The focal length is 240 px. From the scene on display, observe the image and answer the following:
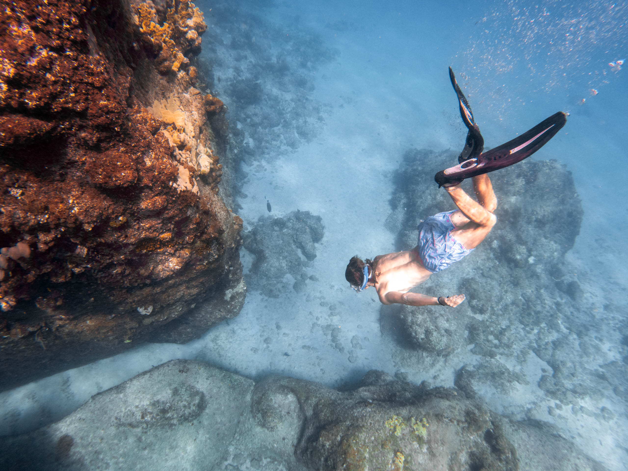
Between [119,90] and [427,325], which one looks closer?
[119,90]

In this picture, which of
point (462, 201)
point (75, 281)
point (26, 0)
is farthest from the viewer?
point (462, 201)

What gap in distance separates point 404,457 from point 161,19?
909cm

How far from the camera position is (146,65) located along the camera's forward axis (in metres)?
2.99

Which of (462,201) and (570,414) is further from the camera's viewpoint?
(570,414)

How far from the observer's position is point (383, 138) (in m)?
16.5

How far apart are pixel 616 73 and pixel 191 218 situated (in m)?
101

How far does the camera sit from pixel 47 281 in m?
2.81

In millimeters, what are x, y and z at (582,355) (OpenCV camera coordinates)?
(12125, 5434, 10977)

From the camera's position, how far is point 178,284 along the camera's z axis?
3936mm

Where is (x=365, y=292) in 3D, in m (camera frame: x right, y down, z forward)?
(2.19, 2.41, 10.33)

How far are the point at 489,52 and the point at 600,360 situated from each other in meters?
70.7

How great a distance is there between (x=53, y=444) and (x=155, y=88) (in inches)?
256

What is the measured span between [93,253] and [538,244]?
15875mm

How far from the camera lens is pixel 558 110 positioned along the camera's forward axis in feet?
131

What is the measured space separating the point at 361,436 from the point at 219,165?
5833 mm

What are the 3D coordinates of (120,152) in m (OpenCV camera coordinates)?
(-1.78, -0.76, 2.23)

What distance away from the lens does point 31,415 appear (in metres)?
5.62

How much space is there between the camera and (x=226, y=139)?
24.1ft

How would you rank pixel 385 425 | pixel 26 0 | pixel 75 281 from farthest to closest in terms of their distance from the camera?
1. pixel 385 425
2. pixel 75 281
3. pixel 26 0

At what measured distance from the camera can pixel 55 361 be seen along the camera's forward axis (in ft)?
17.2

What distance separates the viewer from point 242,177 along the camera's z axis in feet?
38.3

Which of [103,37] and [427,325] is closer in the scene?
[103,37]
